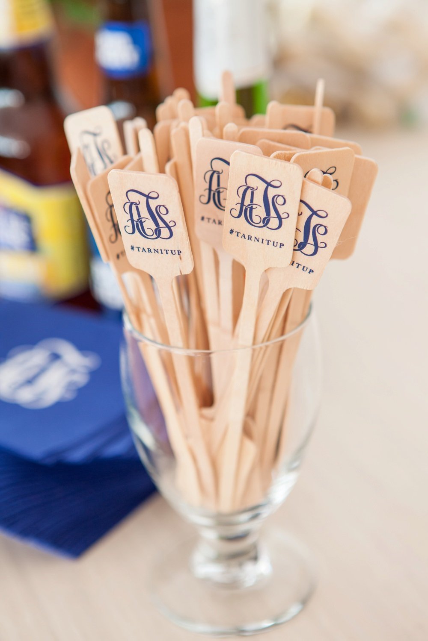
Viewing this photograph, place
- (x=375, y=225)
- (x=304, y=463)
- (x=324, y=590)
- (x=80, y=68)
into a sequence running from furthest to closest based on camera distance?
(x=80, y=68)
(x=375, y=225)
(x=304, y=463)
(x=324, y=590)

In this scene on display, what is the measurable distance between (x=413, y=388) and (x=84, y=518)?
0.90 feet

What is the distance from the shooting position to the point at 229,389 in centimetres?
34

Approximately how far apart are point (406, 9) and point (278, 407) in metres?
0.77

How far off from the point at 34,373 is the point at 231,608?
25 cm

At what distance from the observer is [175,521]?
46 cm

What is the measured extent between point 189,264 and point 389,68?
2.60ft

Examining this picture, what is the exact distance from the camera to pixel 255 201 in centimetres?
27

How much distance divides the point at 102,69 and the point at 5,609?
1.51ft

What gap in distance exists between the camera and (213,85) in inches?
24.0

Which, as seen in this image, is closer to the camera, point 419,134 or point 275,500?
point 275,500

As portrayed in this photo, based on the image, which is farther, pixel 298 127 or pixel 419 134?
pixel 419 134

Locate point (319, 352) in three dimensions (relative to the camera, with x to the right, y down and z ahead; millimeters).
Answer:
(58, 18, 385)

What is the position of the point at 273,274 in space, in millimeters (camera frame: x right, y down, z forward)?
(26, -20, 299)

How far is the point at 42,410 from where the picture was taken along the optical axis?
50 centimetres

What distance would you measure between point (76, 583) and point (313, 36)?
0.82m

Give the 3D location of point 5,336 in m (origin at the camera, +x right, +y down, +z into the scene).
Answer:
(-0.18, 0.01, 0.60)

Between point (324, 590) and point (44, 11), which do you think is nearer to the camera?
point (324, 590)

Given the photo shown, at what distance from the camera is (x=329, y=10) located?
37.2 inches

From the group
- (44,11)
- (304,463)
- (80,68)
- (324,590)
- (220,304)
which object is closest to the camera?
(220,304)

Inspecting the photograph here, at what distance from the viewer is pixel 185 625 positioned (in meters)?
0.39

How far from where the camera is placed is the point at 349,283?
0.71m

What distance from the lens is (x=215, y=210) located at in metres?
0.31
